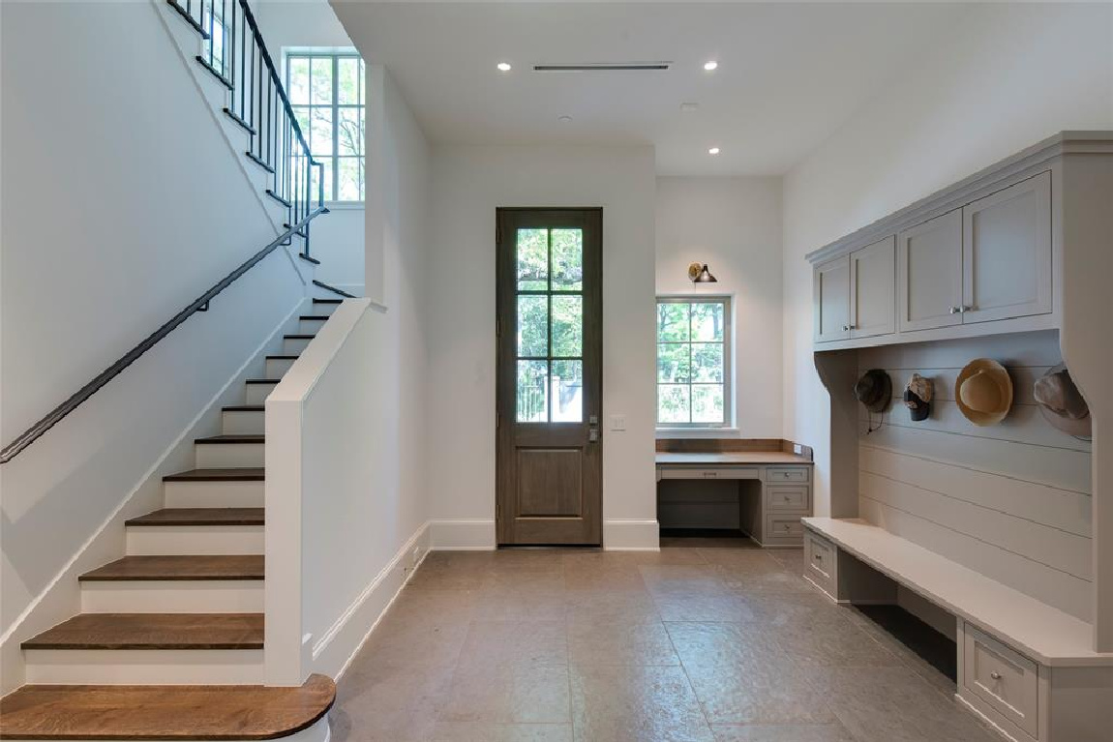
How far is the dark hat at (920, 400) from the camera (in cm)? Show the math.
Opposite edges: (920, 374), (915, 421)
Real span ≈ 25.9 cm
Span in pixels = √((920 − 915)² + (421 − 374)²) = 47 px
Focal length ≈ 540 px
Depth = focal length × real span ÷ span in pixels = 540 × 25.9 ÷ 47 = 297.6 cm
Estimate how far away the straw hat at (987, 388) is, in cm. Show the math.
Opposite edges: (984, 358), (984, 426)
Real span ≈ 31.4 cm
Span in pixels = 426 − 358 = 68 px
Depth = focal length × real span ÷ span in pixels = 540 × 31.4 ÷ 68 = 249.4 cm
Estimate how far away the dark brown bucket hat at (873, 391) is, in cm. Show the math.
Opposite edges: (874, 368), (874, 413)
Real span ≈ 28.0 cm
Span in pixels = 413 − 368 = 45 px
Depth = focal length × real span ÷ span in pixels = 540 × 28.0 ÷ 45 = 336.0 cm
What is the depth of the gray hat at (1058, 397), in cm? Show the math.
Opposite edges: (1048, 370), (1089, 440)
Real span ≈ 31.5 cm
Span in pixels = √((1089 − 1048)² + (440 − 370)²) = 81 px
Depth = focal length × real span ÷ span in pixels = 540 × 31.5 ÷ 81 = 210.0 cm
